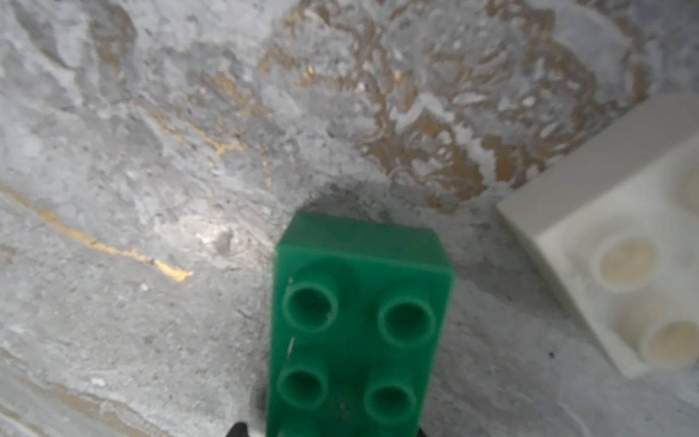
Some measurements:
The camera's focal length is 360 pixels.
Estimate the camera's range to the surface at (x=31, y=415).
That's 10.3 cm.
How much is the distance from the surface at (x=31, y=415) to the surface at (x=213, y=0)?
Close to 12.7 cm.
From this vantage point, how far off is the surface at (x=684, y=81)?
About 7.2 cm.
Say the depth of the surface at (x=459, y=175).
About 7.7 cm from the camera.
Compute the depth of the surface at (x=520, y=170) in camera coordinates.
Roughly 7.7 cm.
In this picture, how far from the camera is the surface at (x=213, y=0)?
That's 6.9 cm.
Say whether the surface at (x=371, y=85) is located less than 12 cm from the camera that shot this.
yes
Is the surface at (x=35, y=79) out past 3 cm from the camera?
yes
